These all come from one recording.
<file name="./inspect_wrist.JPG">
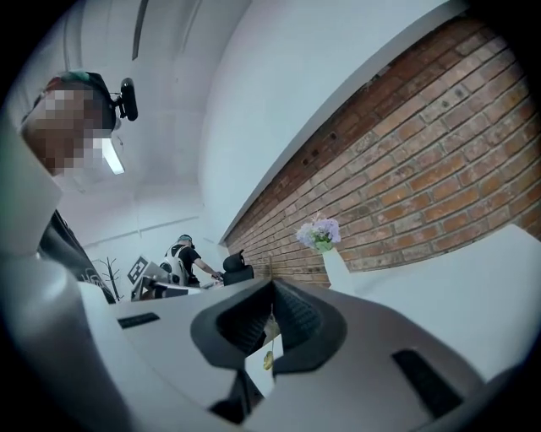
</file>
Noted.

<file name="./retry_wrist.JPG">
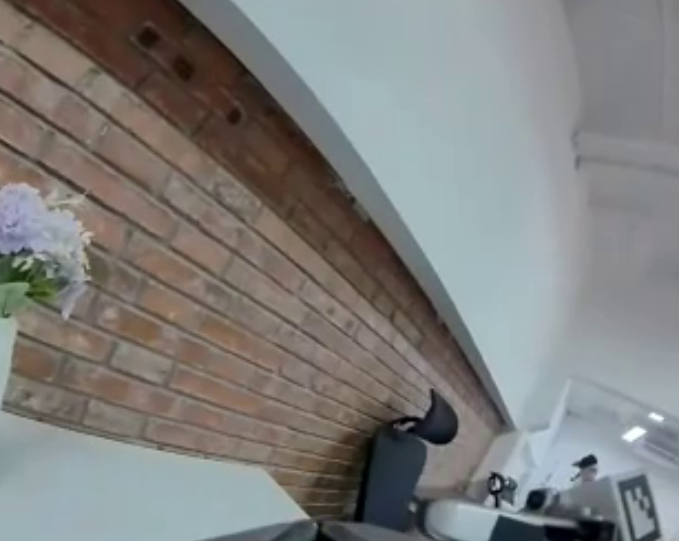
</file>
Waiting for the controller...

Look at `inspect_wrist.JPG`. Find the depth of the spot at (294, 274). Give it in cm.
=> Maybe 94.1 cm.
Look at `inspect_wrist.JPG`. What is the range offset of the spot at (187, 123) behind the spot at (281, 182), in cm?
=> About 66.6 cm.
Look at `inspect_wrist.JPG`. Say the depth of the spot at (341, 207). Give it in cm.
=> 55.4 cm.
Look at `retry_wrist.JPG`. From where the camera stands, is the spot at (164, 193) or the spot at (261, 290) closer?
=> It's the spot at (164, 193).
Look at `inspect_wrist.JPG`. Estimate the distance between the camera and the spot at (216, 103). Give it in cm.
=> I'd say 108.7 cm.
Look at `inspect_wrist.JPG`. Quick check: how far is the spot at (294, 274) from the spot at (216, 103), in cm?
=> 190.2 cm
